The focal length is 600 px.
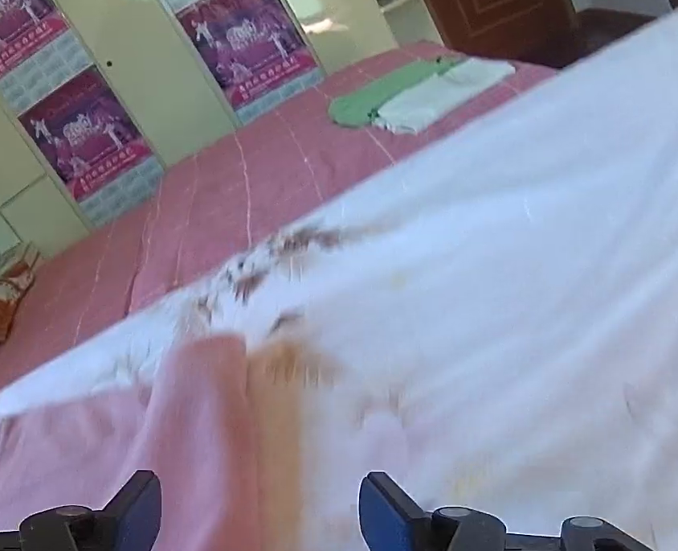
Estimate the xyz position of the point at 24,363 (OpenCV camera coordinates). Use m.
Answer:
(-0.737, 0.198, 1.268)

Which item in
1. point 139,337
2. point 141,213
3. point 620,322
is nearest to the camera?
point 620,322

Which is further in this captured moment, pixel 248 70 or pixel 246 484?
pixel 248 70

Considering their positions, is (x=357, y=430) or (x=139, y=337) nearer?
(x=357, y=430)

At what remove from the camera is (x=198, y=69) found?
7.227 ft

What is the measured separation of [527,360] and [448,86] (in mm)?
1131

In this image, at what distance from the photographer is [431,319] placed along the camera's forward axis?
0.28m

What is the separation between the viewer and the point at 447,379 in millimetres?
240

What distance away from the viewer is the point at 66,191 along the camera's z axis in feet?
7.38

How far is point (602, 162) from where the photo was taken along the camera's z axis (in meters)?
0.31

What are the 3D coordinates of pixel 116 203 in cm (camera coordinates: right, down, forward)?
(-89.4, -30.7, 231.7)

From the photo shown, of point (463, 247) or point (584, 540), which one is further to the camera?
point (463, 247)

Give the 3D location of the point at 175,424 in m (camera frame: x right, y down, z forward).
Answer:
(-0.083, 0.075, 0.292)

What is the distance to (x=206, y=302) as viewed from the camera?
1.275ft

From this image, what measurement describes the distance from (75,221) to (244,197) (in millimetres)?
1324

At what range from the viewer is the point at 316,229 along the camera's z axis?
1.314 ft

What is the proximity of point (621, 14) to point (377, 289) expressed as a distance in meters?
3.13

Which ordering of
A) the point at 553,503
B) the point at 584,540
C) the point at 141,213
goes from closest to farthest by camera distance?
the point at 584,540 < the point at 553,503 < the point at 141,213

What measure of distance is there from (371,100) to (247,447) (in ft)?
4.13

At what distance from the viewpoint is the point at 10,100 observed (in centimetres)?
204.2

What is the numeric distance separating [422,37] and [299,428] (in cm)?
268.0

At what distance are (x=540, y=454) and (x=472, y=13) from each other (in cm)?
299.5

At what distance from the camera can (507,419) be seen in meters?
0.21
